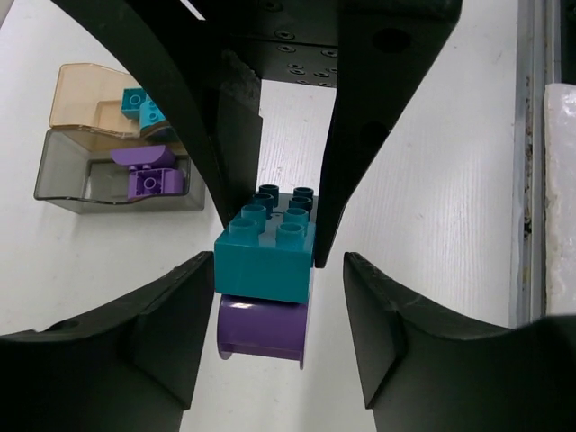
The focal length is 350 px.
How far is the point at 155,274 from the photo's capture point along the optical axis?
1.260ft

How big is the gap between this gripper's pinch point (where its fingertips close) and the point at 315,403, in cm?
25.0

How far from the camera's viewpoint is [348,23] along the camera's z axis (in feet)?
0.226

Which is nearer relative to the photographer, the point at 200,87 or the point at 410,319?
the point at 410,319

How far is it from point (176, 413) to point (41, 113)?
492 millimetres

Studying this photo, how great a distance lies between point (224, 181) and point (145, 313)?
60mm

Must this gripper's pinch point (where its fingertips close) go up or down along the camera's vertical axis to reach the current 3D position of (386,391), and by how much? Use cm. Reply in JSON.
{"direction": "down", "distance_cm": 2.4}

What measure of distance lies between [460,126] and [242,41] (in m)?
0.365

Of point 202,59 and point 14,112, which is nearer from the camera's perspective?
point 202,59

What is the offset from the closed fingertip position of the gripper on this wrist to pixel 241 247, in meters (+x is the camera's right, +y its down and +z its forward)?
(-0.010, -0.008, -0.036)

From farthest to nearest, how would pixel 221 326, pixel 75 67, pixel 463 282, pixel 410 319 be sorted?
pixel 75 67, pixel 463 282, pixel 221 326, pixel 410 319

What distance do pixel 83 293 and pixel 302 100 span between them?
0.336 m

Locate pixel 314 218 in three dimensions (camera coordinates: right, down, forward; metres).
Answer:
(0.010, -0.001, 0.144)

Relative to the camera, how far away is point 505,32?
0.436m

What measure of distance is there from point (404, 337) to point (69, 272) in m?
0.422

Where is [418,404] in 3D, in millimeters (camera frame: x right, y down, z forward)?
(24, 34, 65)

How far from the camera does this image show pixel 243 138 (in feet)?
0.459

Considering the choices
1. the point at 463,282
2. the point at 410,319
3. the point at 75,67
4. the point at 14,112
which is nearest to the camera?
the point at 410,319

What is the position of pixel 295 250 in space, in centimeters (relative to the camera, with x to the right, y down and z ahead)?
(0.2, 0.9, 11.1)

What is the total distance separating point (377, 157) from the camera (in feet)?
1.322

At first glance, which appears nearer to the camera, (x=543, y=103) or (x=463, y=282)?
(x=463, y=282)

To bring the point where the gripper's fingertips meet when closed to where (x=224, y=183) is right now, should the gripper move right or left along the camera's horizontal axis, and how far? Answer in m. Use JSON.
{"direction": "left", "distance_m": 0.019}

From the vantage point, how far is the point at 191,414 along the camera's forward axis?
34.4 centimetres

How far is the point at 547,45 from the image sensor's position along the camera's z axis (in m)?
0.422

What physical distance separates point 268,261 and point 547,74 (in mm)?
471

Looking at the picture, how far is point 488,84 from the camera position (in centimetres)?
41.9

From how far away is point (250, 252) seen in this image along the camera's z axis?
0.374 ft
